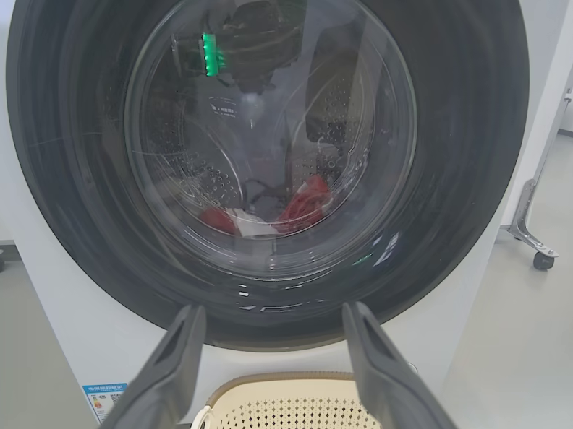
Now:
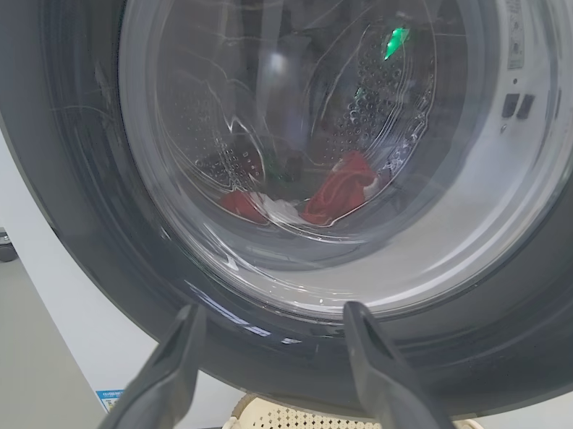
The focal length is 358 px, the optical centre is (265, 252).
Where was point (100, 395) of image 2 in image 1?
[86, 390]
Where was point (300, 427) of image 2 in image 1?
[270, 420]
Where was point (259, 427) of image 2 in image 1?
[231, 419]
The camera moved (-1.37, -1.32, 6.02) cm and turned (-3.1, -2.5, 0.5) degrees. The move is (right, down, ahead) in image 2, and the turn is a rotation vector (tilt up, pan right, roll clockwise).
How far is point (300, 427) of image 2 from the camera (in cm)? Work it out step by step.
Same point in image 1: (270, 420)
Lens distortion: small
With the camera's turn undone = (270, 420) rotated by (3.1, 2.5, -0.5) degrees = (287, 397)
Parallax in y = 397 - 427 = -30 px
Pixels from centre = 397 - 252 = 145 px
Depth = (focal length * move down - pixels from centre * move ahead) / parallax = (358 * (-1.32) - 145 * 6.02) / (-30) = (-472.56 - 872.9) / (-30) = -1345.46 / (-30) = 44.8 cm
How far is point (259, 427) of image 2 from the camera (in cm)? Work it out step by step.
Same point in image 1: (231, 419)
Lens distortion: small
With the camera's turn undone = (231, 419) rotated by (3.1, 2.5, -0.5) degrees = (249, 396)
Parallax in y = 396 - 427 = -31 px
Pixels from centre = 396 - 252 = 144 px
Depth = (focal length * move down - pixels from centre * move ahead) / parallax = (358 * (-1.32) - 144 * 6.02) / (-31) = (-472.56 - 866.88) / (-31) = -1339.44 / (-31) = 43.2 cm
